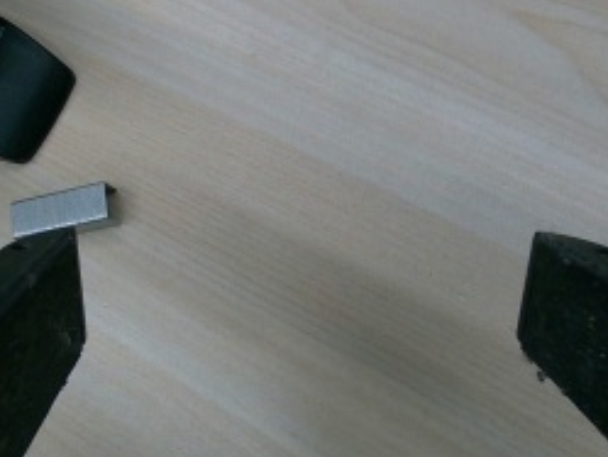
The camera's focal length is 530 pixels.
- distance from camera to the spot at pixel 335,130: 17.1 centimeters
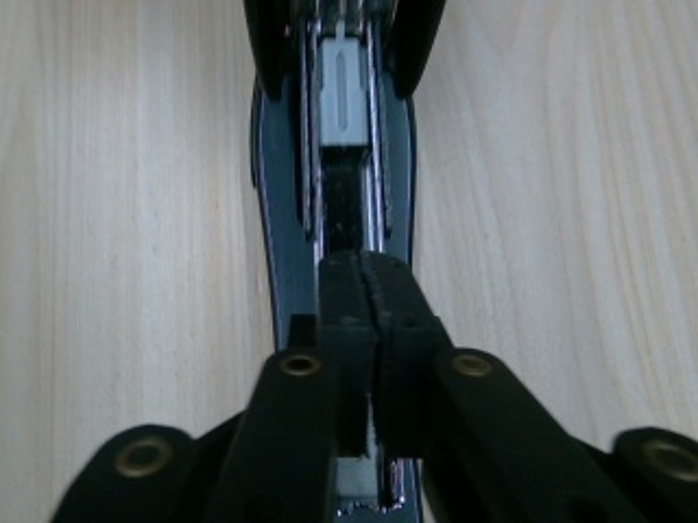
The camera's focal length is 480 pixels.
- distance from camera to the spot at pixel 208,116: 16.2 centimeters
